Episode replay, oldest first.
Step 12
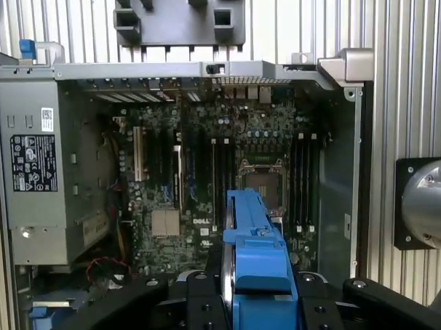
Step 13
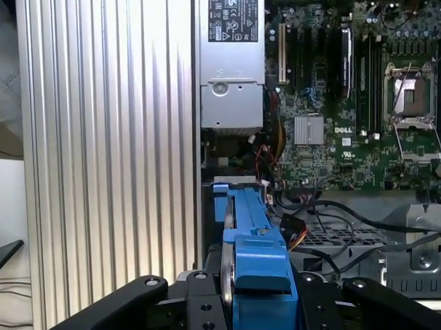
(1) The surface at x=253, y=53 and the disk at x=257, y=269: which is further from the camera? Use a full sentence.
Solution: From the camera's viewpoint, the farther of the surface at x=253, y=53 and the disk at x=257, y=269 is the surface at x=253, y=53.
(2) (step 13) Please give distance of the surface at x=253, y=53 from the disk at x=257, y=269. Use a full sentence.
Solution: The surface at x=253, y=53 and the disk at x=257, y=269 are 24.8 centimeters apart.
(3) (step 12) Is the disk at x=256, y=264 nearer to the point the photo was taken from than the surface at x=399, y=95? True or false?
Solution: True.
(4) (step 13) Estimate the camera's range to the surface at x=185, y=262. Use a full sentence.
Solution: The image puts the surface at x=185, y=262 at a depth of 48.0 centimeters.
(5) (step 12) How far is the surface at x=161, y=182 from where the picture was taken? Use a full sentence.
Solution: The surface at x=161, y=182 appears at a camera distance of 47.0 centimeters.
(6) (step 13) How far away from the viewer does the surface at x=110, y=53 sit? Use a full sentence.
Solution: The distance between the lens and the surface at x=110, y=53 is 47.0 centimeters.
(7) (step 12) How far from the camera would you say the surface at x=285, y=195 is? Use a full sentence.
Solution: The image puts the surface at x=285, y=195 at a depth of 46.8 centimeters.
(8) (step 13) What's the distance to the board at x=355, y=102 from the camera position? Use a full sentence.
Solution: The board at x=355, y=102 appears at a camera distance of 43.9 centimeters.
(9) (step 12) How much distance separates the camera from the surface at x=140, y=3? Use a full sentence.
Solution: From the lens, the surface at x=140, y=3 is about 45.8 centimeters away.
